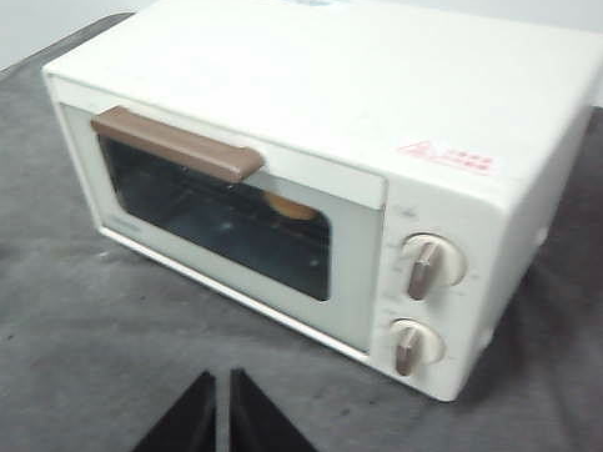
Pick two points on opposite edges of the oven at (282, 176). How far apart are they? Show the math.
True size ≈ 26.6 cm
Endpoints: (225, 293), (369, 1)
Size in the image = √((369 − 225)² + (293 − 1)²) = 326 px
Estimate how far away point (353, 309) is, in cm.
39.5
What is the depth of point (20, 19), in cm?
131.0
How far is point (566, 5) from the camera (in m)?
0.632
